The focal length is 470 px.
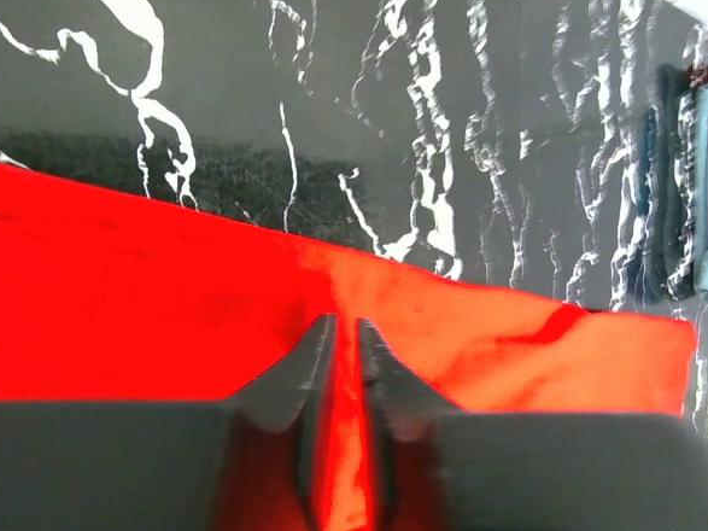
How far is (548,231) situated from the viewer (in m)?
0.299

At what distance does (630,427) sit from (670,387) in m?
0.459

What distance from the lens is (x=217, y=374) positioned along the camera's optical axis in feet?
0.568

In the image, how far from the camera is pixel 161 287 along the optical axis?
160mm

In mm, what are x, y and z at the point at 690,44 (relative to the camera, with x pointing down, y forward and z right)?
(-194, 409, 294)

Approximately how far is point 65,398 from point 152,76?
10.9 cm

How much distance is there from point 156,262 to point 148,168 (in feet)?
0.107

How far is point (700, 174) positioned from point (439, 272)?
13.30 inches

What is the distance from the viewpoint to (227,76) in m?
0.175

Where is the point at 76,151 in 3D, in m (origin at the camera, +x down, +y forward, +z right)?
(-0.036, 0.148, -0.088)

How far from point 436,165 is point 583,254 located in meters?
0.152

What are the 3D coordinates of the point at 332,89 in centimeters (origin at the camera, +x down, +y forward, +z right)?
(-7.5, 20.2, -0.9)

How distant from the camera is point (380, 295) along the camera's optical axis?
213mm

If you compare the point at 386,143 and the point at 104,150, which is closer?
the point at 104,150

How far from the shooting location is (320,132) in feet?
0.654

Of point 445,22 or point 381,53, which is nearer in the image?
point 381,53

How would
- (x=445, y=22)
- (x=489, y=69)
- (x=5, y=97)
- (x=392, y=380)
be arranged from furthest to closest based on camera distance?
(x=489, y=69)
(x=445, y=22)
(x=5, y=97)
(x=392, y=380)

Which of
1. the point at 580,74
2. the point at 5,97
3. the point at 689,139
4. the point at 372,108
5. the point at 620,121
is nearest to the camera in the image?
the point at 5,97

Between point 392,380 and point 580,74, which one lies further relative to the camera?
point 580,74

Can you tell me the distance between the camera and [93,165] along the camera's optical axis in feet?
0.495

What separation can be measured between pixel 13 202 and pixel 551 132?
0.284 meters

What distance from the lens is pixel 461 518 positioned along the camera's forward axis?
0.033 m

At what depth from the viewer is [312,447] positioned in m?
0.090
